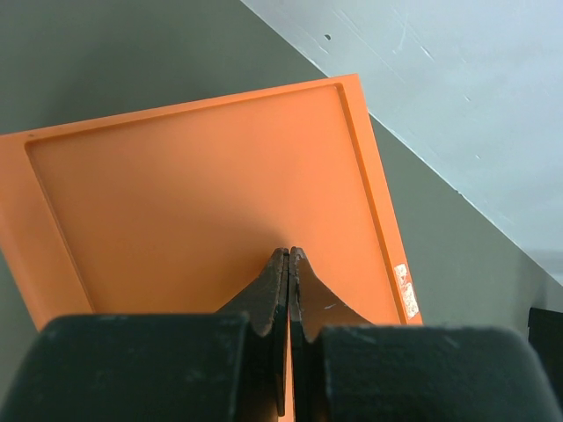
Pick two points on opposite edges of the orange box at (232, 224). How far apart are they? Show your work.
Physical size ≈ 15.7 cm
Edge pixels: (9, 263), (389, 198)
Size in the image = √((389 - 9)² + (263 - 198)²) = 386 px
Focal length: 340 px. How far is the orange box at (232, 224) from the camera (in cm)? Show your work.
Distance = focal length · physical size / size in the image = 340 · 15.7 / 386 = 13.8 cm
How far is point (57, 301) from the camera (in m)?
0.117
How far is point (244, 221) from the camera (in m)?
0.145
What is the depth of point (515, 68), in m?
0.267
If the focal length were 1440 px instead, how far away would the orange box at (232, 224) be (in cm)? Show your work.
Distance = focal length · physical size / size in the image = 1440 · 15.7 / 386 = 58.6 cm
